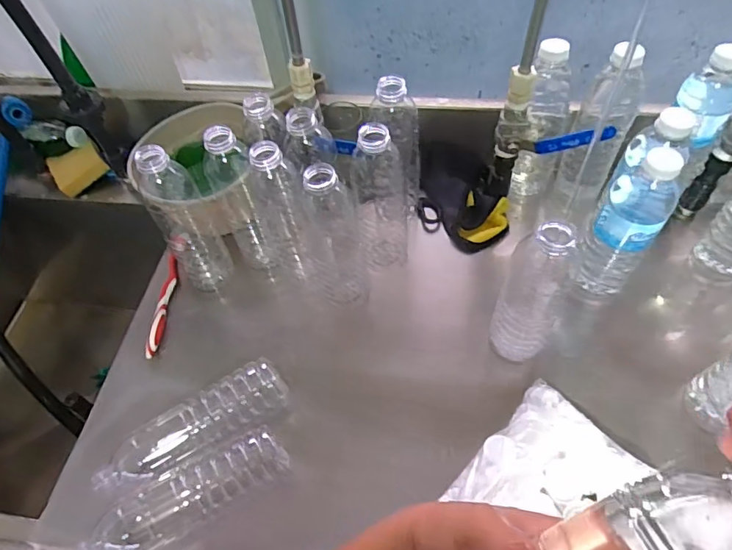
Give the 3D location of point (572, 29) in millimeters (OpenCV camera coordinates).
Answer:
(272, -324, 652)

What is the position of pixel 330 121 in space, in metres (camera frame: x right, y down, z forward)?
(-0.050, -0.213, 0.690)

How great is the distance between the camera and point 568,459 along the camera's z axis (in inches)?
18.38

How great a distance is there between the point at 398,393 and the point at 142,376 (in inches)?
12.31

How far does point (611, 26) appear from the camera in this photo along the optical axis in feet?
2.122

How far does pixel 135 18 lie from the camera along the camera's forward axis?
75.2 cm

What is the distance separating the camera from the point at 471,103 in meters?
0.676

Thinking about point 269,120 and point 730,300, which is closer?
point 269,120

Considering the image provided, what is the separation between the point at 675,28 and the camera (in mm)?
632

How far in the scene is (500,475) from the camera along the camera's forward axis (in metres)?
0.453

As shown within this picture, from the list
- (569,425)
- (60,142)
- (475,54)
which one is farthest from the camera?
(60,142)

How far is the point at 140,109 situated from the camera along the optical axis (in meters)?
0.740

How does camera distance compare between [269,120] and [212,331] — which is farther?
[212,331]

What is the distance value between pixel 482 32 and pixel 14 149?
731 mm

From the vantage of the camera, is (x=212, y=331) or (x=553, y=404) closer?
(x=553, y=404)

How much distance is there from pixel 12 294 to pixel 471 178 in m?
0.975

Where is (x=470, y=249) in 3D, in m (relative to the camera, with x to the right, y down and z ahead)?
(0.141, -0.034, 0.666)

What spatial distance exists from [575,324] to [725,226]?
0.194 m

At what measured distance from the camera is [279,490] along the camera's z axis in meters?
0.507

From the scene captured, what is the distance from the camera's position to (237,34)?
30.72 inches

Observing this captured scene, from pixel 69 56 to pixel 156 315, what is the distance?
1.467ft

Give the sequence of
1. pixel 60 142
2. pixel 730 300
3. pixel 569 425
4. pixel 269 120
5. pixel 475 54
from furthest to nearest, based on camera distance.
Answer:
pixel 60 142 > pixel 475 54 > pixel 730 300 > pixel 269 120 > pixel 569 425

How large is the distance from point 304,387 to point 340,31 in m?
0.503
